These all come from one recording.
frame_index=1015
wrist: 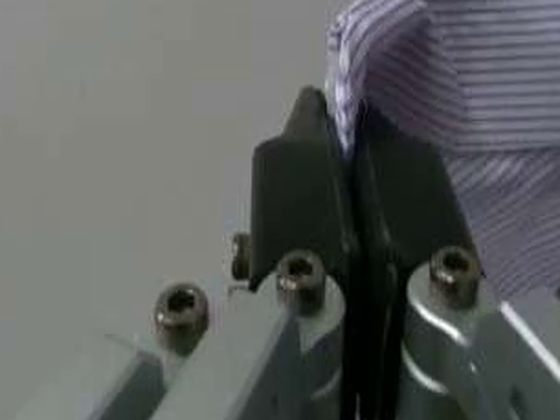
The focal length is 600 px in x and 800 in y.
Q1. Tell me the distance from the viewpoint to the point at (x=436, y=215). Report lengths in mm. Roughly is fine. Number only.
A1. 107

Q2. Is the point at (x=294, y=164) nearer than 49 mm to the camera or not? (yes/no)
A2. no

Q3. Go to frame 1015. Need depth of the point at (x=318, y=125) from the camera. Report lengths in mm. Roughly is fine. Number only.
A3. 131

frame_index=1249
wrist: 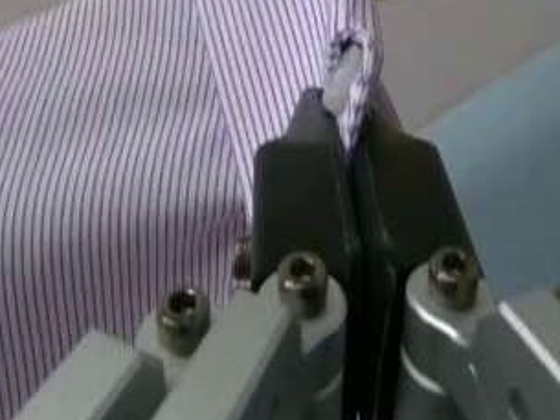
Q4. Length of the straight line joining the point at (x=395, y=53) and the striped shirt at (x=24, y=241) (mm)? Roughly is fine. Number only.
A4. 551

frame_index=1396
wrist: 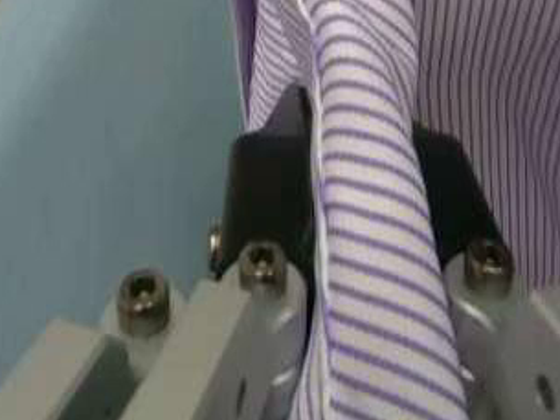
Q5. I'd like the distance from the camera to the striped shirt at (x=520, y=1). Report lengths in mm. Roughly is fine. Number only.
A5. 157

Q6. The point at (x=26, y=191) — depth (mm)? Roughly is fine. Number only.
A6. 564

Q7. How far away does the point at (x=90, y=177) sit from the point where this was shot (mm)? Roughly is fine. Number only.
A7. 629

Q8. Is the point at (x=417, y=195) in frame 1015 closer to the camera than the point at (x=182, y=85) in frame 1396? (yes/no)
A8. yes

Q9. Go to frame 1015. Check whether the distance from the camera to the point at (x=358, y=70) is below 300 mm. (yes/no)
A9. yes

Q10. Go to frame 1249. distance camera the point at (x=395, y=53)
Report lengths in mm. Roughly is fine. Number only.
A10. 662

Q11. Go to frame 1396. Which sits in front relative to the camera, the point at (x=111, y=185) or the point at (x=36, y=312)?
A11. point at (x=36, y=312)

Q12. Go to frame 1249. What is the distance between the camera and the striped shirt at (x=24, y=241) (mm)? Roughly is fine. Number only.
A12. 167

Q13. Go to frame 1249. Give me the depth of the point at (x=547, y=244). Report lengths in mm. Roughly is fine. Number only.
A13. 573

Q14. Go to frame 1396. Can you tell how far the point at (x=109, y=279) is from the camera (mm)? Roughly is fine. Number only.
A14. 652

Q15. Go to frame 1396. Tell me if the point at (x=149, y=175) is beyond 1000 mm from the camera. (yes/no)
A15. no

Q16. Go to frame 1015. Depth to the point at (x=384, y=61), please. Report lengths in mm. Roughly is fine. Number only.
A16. 137

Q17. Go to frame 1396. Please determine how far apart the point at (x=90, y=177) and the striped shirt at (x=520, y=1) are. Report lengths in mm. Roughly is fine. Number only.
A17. 542

